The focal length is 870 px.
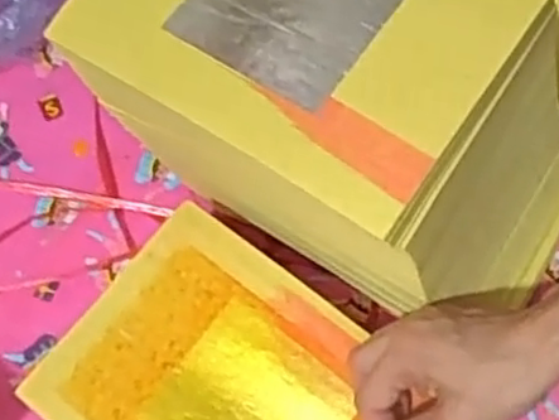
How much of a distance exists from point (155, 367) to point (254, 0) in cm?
23.7

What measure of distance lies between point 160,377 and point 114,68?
0.653 feet

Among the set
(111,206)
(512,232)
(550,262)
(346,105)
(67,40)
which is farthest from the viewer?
(111,206)

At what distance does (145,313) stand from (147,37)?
0.623ft

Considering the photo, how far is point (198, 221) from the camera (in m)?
0.59

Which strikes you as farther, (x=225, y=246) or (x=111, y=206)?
(x=111, y=206)

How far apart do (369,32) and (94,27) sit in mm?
146

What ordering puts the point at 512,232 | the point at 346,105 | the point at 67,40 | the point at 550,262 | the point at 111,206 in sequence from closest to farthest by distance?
the point at 346,105 → the point at 67,40 → the point at 512,232 → the point at 550,262 → the point at 111,206

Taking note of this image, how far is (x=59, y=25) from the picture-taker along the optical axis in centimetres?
48.9

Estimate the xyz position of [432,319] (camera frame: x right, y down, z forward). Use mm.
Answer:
(83, 60, 477)

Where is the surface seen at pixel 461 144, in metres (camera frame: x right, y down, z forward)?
(0.089, -0.032, 0.422)

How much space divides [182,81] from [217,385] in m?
0.20

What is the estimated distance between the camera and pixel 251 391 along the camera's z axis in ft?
1.79

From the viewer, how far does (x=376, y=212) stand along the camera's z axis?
41.2 cm

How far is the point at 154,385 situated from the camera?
555mm

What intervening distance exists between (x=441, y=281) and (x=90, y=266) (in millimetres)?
279

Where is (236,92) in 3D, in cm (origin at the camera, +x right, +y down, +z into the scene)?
(-2.2, -6.0, 44.5)

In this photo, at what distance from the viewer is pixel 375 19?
45.0 centimetres

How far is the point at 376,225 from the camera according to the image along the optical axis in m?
0.41

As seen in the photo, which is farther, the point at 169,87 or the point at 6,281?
the point at 6,281

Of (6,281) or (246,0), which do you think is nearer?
(246,0)

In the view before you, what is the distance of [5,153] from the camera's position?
27.49 inches

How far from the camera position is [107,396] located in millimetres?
557
